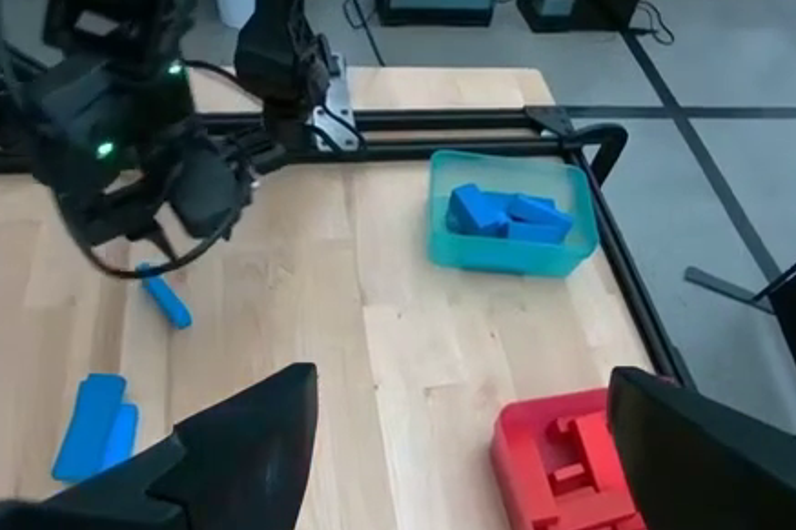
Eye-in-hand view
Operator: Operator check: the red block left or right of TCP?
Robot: Right.
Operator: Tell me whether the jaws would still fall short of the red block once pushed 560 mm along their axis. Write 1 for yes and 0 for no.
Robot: 0
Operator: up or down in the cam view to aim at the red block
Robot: Down.
